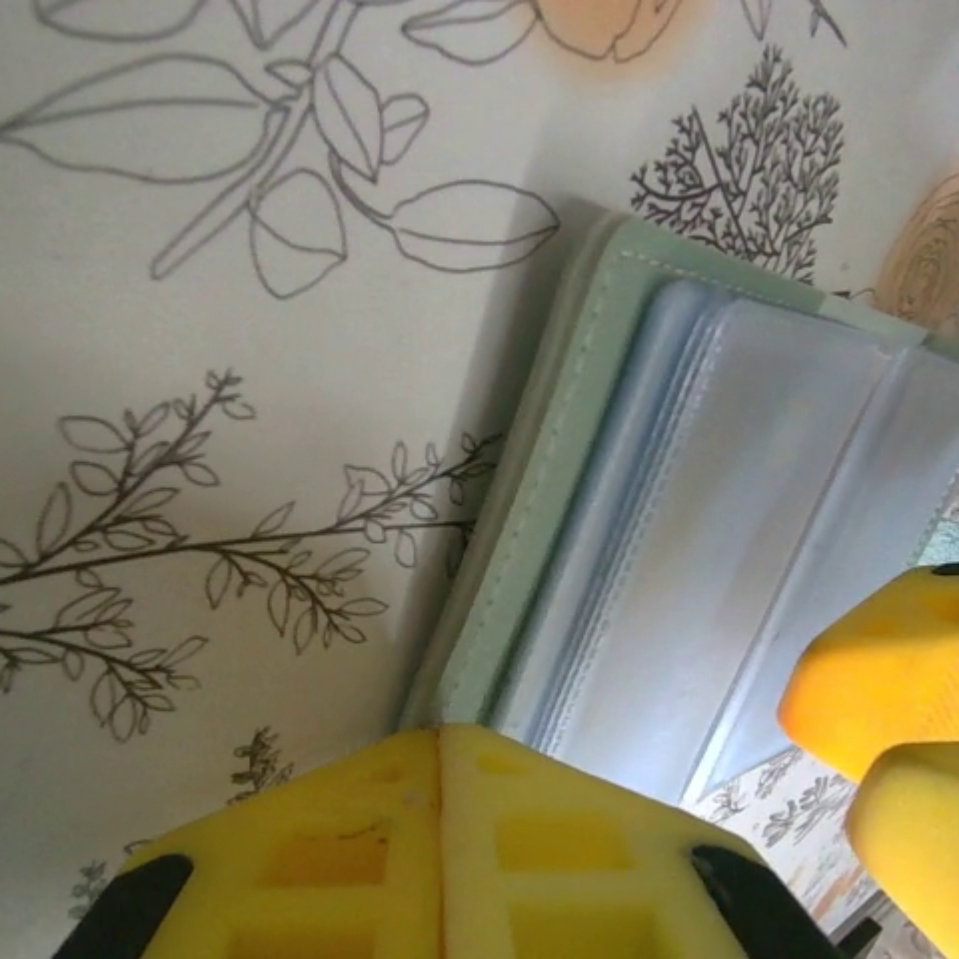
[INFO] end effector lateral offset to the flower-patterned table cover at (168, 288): 0.02 meters to the left
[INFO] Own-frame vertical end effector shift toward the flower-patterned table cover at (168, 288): up
